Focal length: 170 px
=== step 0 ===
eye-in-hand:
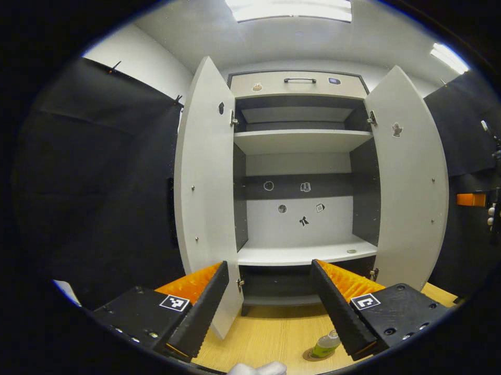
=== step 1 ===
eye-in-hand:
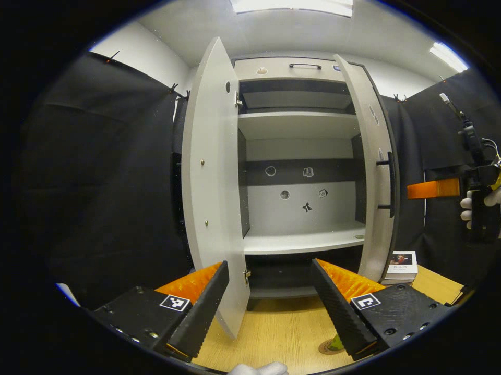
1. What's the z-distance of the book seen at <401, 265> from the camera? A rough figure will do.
Maybe 39 cm.
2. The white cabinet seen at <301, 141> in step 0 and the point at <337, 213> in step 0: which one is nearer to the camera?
The white cabinet seen at <301, 141> in step 0 is closer to the camera.
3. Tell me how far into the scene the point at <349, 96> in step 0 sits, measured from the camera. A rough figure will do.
41 cm from the camera.
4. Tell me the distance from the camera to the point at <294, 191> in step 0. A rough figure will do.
It's about 67 cm away.
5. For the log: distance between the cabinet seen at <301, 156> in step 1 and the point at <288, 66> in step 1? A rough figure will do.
I'd say 41 cm.
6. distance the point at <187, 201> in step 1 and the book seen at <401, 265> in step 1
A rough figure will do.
78 cm or so.
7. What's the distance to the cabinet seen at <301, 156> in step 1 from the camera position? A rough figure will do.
Estimated at 65 cm.
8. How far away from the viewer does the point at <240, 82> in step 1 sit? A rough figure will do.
About 45 cm from the camera.
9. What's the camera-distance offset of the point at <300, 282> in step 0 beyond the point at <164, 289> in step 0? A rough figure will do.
46 cm more distance.
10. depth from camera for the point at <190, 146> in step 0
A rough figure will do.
Roughly 26 cm from the viewpoint.
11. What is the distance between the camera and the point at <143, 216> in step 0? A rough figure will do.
I'd estimate 78 cm.
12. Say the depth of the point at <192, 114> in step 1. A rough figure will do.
Looks like 20 cm.
